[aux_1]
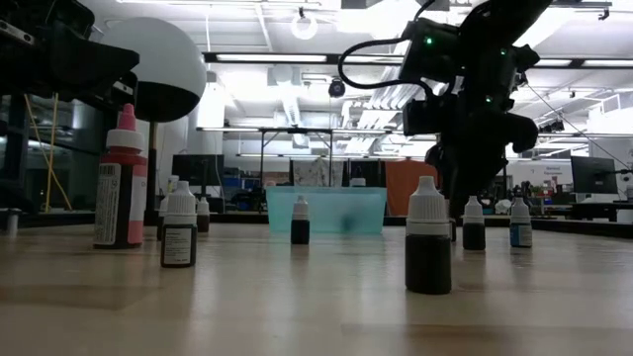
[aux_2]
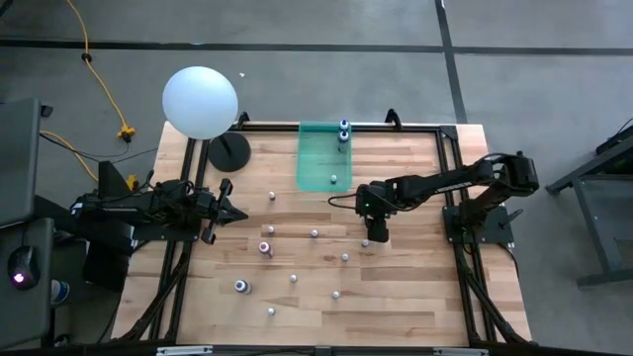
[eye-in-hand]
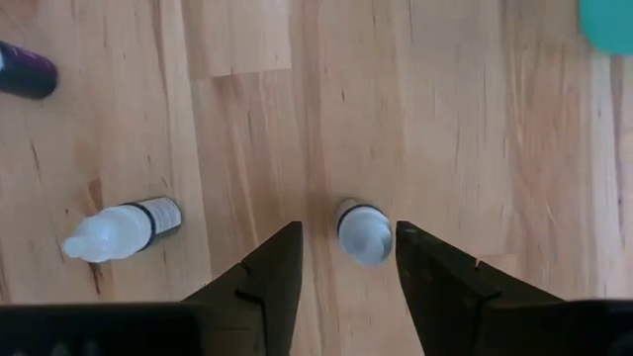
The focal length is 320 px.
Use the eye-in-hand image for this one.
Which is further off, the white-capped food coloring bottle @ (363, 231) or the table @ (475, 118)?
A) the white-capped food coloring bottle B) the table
B)
